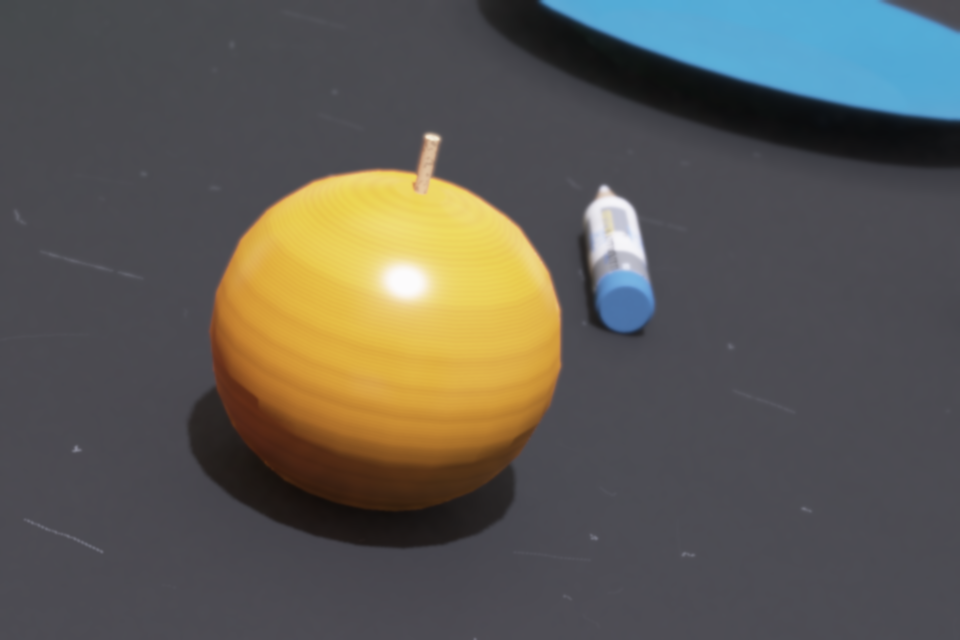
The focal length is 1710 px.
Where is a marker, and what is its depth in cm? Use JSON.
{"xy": [617, 265], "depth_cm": 41.8}
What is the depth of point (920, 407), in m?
0.415
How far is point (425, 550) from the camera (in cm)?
30.5
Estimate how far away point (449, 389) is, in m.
0.283
